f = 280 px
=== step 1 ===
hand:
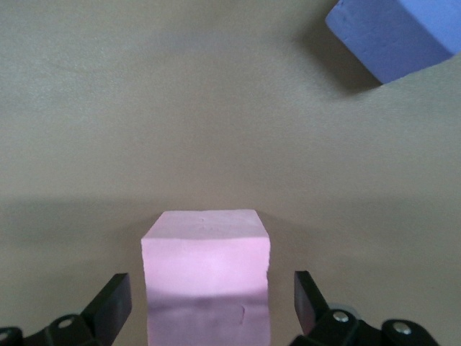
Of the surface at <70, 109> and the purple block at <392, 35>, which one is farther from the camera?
surface at <70, 109>
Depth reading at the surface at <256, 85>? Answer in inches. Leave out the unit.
7.4
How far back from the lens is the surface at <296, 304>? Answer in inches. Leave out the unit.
5.6
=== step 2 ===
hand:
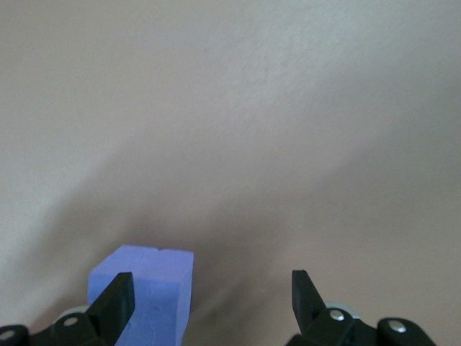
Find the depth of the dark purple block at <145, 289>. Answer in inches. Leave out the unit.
7.0
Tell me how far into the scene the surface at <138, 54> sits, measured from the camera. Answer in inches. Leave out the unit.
8.8
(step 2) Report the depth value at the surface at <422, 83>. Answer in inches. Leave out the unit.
8.9
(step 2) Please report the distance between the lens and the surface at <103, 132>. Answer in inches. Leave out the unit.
9.0
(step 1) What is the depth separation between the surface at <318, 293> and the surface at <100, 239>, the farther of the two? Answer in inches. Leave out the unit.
2.9
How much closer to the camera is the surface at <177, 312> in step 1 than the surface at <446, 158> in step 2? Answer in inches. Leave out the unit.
3.9
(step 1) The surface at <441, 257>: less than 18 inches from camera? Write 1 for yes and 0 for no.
1
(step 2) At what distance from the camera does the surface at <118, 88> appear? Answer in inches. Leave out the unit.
8.9
